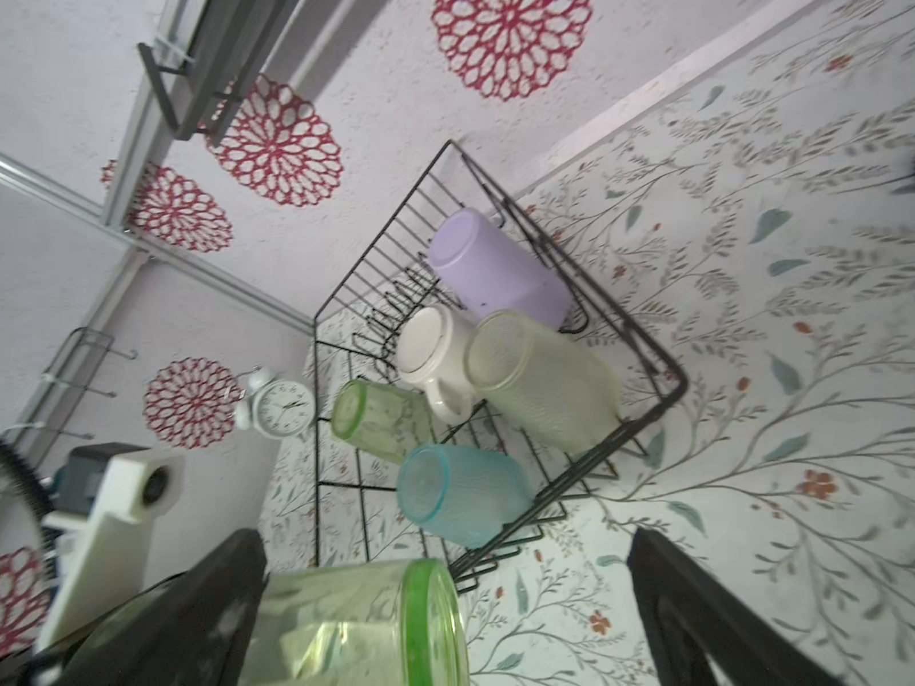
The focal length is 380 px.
Input: Along the gripper's pointing direction, how far is the fingertip plane from the white mug at (x=436, y=332)?
Output: 27.1 centimetres
Input: Along the approach direction, how far must the gripper still advance to reach the lilac tumbler at (x=496, y=277)?
Output: 25.1 centimetres
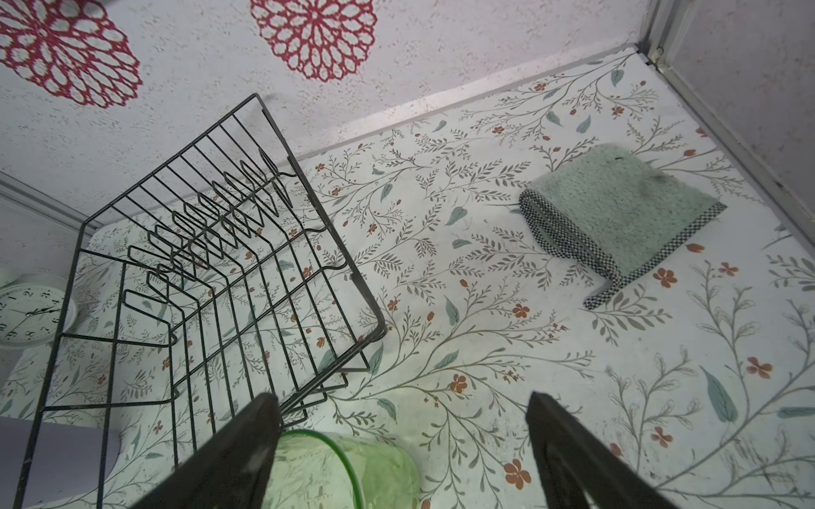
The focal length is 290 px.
Input: Along the gripper's pointing direction, how far is the fingertip plane from the green tumbler at (x=332, y=471)?
Output: 1.9 centimetres
